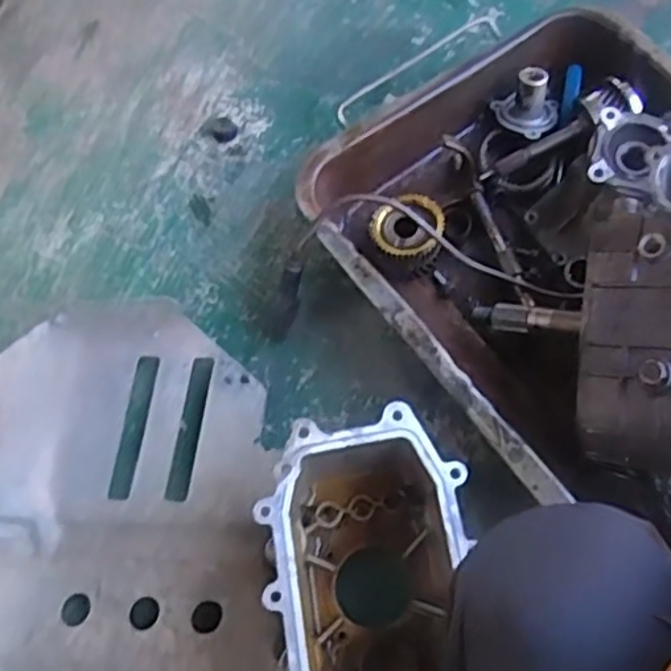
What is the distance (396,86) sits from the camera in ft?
3.090

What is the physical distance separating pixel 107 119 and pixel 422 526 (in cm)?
65.5

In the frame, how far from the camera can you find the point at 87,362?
32.20 inches

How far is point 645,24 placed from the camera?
953mm

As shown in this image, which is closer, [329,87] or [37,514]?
[37,514]

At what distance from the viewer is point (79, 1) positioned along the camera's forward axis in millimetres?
1073

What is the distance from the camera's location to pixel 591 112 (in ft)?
2.676

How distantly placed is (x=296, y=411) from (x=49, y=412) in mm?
248

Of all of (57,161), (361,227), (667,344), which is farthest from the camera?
(57,161)

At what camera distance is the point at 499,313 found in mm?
756

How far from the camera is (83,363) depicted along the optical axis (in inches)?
32.17

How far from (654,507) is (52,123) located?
0.837m

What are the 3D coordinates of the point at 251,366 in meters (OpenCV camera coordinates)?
(-0.081, 0.030, 0.787)

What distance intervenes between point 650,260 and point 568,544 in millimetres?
361

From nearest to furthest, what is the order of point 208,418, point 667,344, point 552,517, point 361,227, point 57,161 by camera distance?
point 552,517 < point 667,344 < point 208,418 < point 361,227 < point 57,161

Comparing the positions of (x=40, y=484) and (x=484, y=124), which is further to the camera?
(x=484, y=124)

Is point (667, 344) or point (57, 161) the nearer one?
point (667, 344)

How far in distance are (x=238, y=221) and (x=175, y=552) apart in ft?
1.237

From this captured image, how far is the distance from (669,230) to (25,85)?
0.823 m

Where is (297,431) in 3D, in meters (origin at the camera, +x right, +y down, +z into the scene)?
(-0.027, 0.078, 0.628)

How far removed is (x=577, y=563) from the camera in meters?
0.332

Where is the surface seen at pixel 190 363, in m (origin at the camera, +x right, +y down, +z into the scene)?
(-0.145, 0.028, 0.814)

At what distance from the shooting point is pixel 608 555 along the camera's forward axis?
12.98 inches
